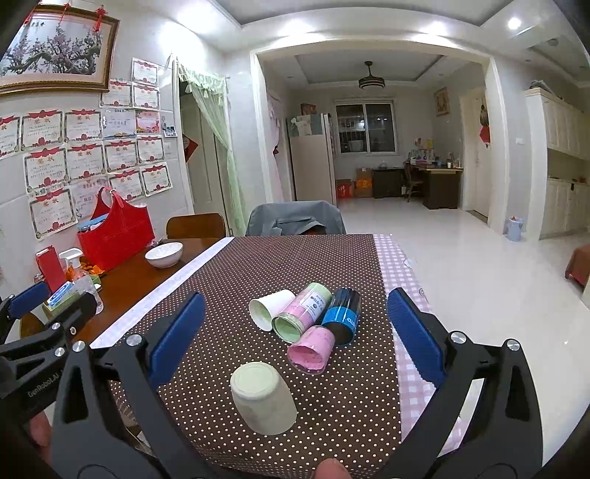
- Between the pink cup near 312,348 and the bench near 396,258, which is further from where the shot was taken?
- The bench
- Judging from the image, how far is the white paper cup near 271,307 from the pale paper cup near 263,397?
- 22.9 centimeters
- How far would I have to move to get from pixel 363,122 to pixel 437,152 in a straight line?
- 181.4 centimeters
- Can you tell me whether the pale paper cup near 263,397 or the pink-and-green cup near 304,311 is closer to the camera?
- The pale paper cup
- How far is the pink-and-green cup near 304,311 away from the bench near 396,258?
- 41.2 centimeters
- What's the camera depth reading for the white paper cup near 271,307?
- 42.3 centimeters
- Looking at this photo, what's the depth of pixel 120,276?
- 71.9 centimeters
